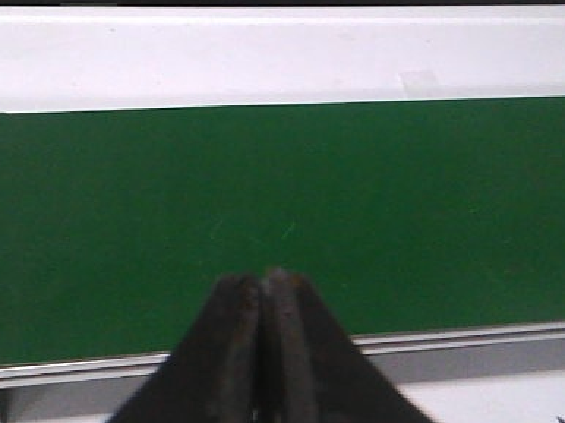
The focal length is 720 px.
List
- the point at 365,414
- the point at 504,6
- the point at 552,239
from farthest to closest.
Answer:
the point at 504,6, the point at 552,239, the point at 365,414

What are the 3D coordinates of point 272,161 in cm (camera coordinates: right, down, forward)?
(-0.5, -2.8, 39.8)

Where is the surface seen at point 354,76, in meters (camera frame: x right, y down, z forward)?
(0.055, -0.102, 0.540)

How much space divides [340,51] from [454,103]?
141 millimetres

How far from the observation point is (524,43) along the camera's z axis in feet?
1.930

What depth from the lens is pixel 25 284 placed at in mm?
339

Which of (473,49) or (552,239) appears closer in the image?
(552,239)

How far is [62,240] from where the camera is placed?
0.355 meters

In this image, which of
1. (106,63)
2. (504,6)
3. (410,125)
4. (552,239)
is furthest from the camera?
(504,6)

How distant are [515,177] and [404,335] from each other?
0.124 metres

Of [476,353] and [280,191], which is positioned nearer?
[280,191]

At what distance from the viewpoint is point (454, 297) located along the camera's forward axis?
1.200ft

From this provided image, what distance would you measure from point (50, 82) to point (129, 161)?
0.151m

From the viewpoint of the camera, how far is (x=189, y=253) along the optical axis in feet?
1.180

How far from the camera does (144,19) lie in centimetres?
54.4

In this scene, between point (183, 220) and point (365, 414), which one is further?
point (183, 220)

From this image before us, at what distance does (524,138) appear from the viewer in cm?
43.2

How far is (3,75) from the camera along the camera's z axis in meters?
0.494

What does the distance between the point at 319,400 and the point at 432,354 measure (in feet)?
1.181

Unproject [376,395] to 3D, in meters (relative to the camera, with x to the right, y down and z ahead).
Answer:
(0.010, 0.020, 0.082)

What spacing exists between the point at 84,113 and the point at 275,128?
0.109 meters

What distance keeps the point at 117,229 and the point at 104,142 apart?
0.056m

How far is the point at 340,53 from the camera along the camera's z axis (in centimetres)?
55.3
